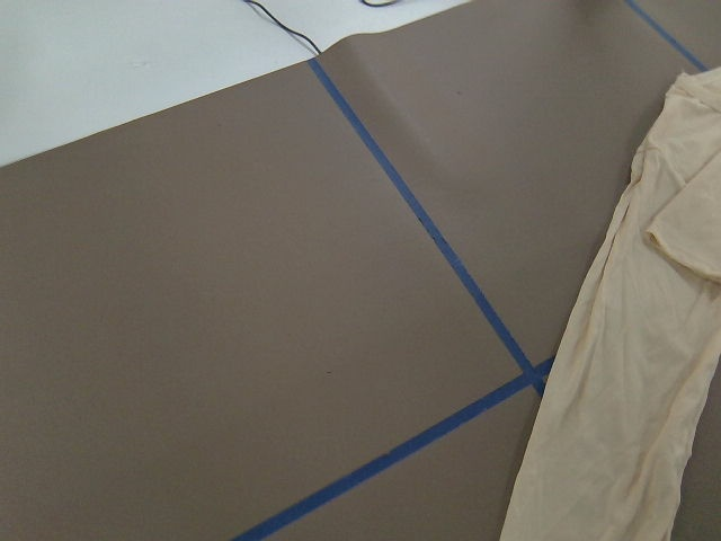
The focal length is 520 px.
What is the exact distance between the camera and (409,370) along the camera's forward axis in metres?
0.420

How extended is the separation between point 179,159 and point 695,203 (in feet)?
1.643

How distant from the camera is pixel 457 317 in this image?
1.452 feet

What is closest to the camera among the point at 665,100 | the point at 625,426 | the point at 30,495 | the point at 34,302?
the point at 30,495

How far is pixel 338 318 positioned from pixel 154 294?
15.5 centimetres

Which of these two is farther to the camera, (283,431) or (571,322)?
(571,322)

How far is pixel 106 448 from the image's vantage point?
383 millimetres

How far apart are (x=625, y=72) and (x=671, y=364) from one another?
34.0 centimetres

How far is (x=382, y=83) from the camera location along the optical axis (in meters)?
0.560

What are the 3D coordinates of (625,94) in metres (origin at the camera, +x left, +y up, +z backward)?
(-0.289, 0.196, -0.571)

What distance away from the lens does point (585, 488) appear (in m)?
0.382

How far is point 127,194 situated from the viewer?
1.585 ft

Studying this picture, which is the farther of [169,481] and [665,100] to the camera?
[665,100]

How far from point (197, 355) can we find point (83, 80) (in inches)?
18.67

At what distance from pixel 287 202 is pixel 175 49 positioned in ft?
1.250

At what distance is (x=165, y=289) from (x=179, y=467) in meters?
0.146

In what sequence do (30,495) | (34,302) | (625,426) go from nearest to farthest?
(30,495), (625,426), (34,302)

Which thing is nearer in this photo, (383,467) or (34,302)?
(383,467)

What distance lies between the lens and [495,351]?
16.96 inches

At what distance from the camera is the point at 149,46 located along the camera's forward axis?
2.348 ft

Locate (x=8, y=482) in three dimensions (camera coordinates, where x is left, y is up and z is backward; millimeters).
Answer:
(250, -148, -369)

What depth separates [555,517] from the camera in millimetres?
371

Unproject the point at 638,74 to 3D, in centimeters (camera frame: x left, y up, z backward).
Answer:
(-31.1, 22.3, -58.6)
